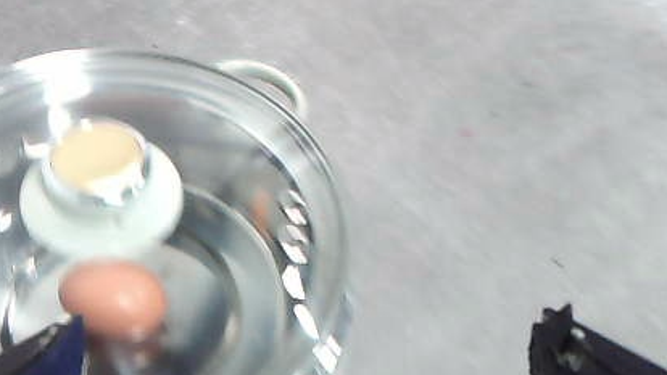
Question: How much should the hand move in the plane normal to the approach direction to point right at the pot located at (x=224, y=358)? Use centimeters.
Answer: The in-plane displacement from the gripper axis to the pot located at (x=224, y=358) amounts to 5.3 cm to the left and 18.0 cm down.

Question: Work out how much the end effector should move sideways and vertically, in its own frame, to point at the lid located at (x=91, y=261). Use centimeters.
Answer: Move the gripper 9.7 cm to the left and 7.2 cm down.

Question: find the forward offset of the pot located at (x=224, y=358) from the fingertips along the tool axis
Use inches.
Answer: About 10.5 in.

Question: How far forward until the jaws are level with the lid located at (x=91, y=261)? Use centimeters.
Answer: Close to 17.8 cm.

